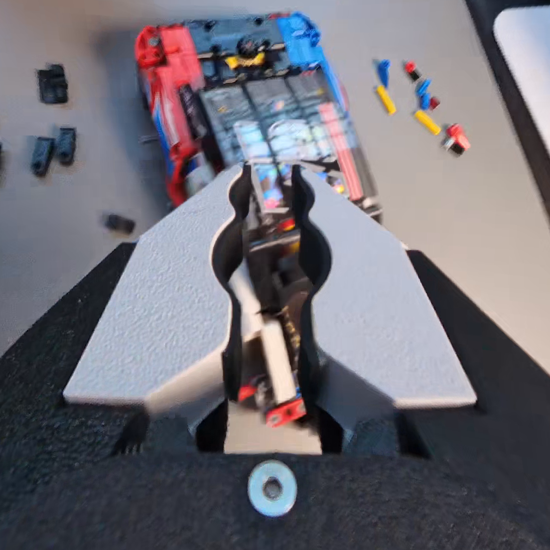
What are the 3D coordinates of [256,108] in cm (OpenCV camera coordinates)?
(-0.9, -8.8, 19.8)

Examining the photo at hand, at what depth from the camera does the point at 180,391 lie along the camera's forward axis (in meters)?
0.070

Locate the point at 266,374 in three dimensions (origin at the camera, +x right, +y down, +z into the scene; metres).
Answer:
(-0.004, 0.050, 0.230)

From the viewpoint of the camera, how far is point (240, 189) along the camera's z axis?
0.118m

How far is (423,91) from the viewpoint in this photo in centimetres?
30.0

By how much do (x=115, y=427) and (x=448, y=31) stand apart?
0.392 meters

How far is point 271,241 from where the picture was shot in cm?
18.9

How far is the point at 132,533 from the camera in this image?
52 millimetres

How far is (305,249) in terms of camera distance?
10.9 cm

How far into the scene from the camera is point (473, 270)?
0.293m

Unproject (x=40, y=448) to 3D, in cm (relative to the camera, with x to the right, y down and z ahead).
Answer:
(-3.3, 2.3, 6.2)

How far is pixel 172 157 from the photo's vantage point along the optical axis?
21.0 cm

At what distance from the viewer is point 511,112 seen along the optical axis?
324 millimetres
